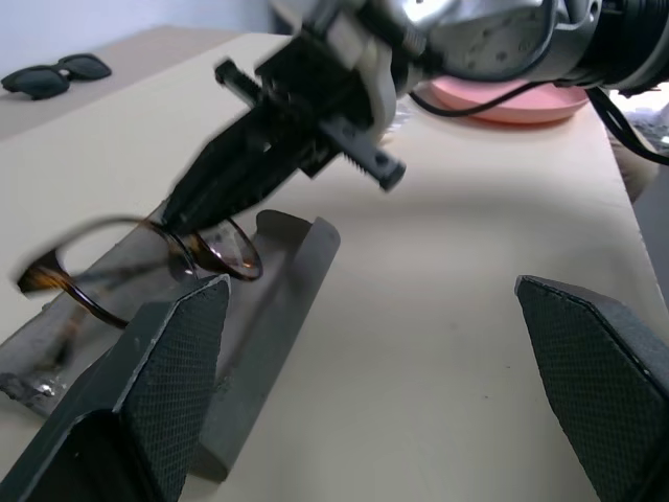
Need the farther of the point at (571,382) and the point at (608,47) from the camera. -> the point at (608,47)
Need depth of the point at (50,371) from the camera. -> roughly 177 mm
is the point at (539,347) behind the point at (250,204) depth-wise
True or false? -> false
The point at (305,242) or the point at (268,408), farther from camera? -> the point at (305,242)
